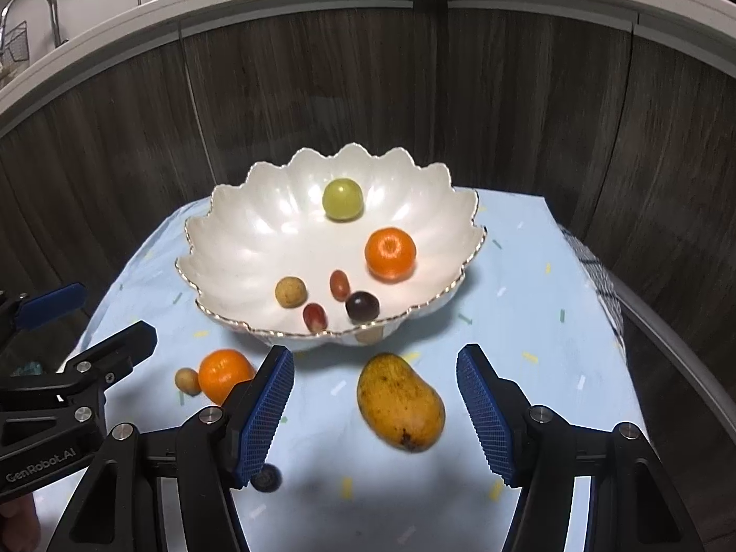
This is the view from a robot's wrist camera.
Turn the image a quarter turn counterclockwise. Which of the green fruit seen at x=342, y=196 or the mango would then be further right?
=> The mango
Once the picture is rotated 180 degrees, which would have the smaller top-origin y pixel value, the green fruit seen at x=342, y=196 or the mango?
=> The mango
